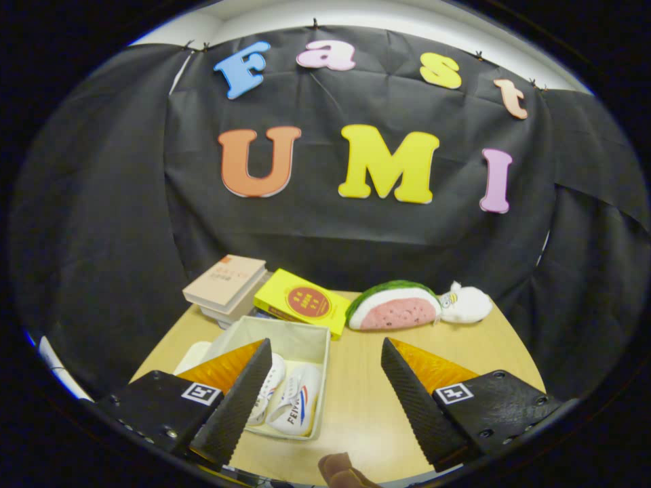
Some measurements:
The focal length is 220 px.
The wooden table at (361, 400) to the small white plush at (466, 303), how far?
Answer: about 42.4 cm
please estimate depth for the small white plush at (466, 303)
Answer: about 51.5 cm
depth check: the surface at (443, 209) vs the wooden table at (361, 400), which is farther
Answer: the surface at (443, 209)
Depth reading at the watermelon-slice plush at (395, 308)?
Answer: about 52.2 cm
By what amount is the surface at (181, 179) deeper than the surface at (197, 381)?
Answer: about 77.5 cm
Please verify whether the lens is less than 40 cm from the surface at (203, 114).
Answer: no
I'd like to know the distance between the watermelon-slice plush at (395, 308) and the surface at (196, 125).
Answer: about 123.4 cm
